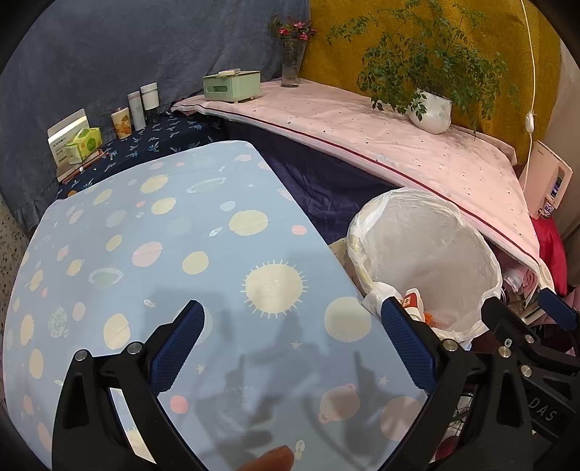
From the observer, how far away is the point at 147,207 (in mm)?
327

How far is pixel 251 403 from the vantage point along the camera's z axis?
151 millimetres

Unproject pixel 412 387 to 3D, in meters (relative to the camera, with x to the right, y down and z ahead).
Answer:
(0.118, 0.147, 0.155)

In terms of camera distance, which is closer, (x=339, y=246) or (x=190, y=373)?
(x=190, y=373)

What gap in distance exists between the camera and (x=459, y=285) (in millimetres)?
308

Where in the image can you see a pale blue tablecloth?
(152,232)

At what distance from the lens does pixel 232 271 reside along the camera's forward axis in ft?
0.815

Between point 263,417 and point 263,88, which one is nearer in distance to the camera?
point 263,417

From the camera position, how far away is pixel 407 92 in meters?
0.552

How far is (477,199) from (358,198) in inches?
15.35

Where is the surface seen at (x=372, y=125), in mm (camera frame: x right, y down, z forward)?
(230, -311, 548)

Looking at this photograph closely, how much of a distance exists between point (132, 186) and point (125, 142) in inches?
20.84

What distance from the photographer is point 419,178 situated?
353 millimetres

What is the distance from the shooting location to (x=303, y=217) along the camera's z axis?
315mm

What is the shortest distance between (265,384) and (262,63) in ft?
4.572

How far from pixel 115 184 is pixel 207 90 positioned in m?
0.529

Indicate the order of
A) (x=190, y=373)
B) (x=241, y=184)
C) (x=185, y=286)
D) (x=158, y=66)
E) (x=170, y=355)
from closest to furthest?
(x=170, y=355) < (x=190, y=373) < (x=185, y=286) < (x=241, y=184) < (x=158, y=66)

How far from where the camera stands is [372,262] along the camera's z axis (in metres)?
0.407
